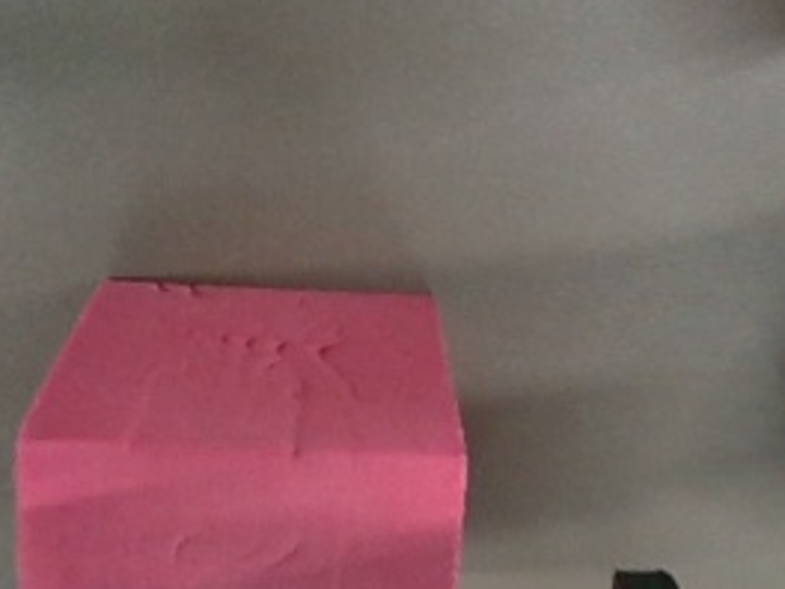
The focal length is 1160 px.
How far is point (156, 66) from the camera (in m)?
0.196
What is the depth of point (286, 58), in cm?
19.5
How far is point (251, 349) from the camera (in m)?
0.187
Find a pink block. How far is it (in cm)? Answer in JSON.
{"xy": [236, 456], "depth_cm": 15.8}
